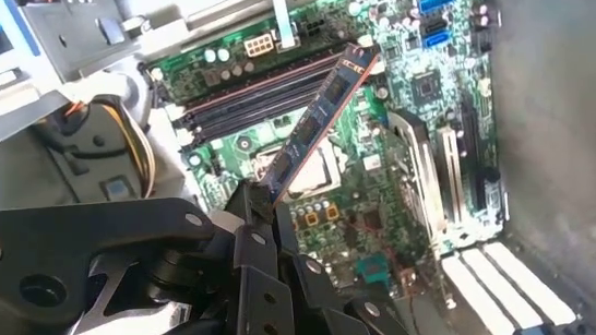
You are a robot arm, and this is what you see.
Operator: Which of the card near column 421, row 179 or the ram could a straight wire from the camera reach only using the longer length?
[A] the ram
[B] the card
Robot: [B] the card
Operator: To get the card near column 421, row 179 sharp after focusing on the ram, would the focus have to move closer in?
[A] yes
[B] no
Robot: [B] no
Operator: If I tell someone standing where the camera is to look right of the card near column 421, row 179 to find the ram, is that correct advice?
[A] yes
[B] no
Robot: [B] no
Operator: To move the card near column 421, row 179 onto the spot of the ram by the shortest path, which way does it go in the image, right or left?
[A] right
[B] left
Robot: [B] left
